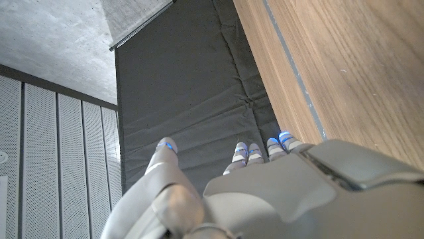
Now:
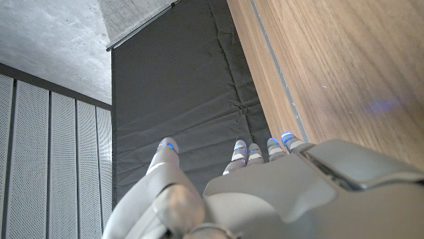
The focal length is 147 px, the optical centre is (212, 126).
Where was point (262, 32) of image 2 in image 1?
[271, 21]
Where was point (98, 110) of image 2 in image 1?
[103, 110]
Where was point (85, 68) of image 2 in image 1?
[89, 69]
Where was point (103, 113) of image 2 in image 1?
[108, 113]
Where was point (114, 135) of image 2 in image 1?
[121, 134]
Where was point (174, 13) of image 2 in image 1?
[177, 9]
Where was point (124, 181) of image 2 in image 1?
[133, 178]
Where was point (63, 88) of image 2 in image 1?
[68, 89]
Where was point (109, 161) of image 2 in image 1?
[117, 159]
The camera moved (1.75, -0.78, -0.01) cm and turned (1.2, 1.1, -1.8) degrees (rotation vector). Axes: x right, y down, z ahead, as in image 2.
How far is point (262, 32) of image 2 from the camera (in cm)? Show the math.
Match in image 1: (271, 21)
Lens distortion: small, but non-square pixels can throw off triangulation
Depth ≈ 32.5 cm
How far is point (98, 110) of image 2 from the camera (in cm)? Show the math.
Match in image 1: (103, 110)
Lens distortion: small
Without the rotation = (103, 110) rotated by (-1.2, -1.1, 1.8) degrees = (99, 109)
Parallax in x = 99 − 98 = 1 px, too small to triangulate
Depth ≈ 164.2 cm
